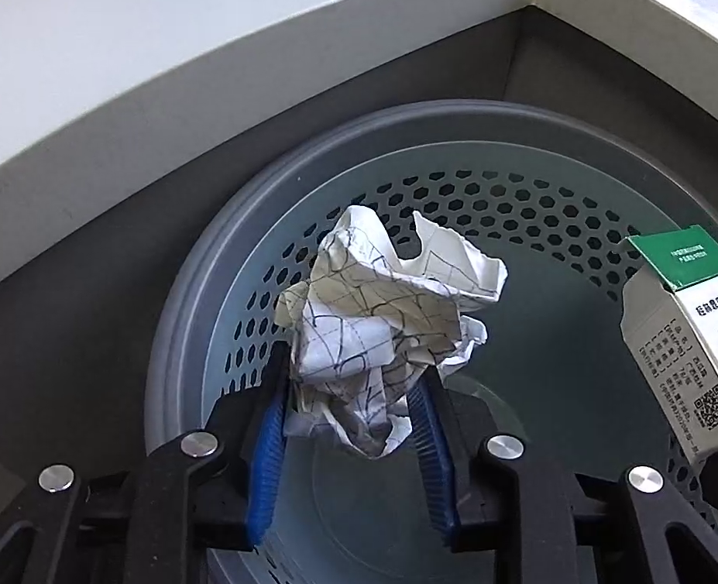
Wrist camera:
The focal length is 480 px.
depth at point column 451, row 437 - 86 mm
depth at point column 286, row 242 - 203 mm
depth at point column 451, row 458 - 81 mm
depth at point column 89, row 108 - 107 mm
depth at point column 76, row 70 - 117 mm
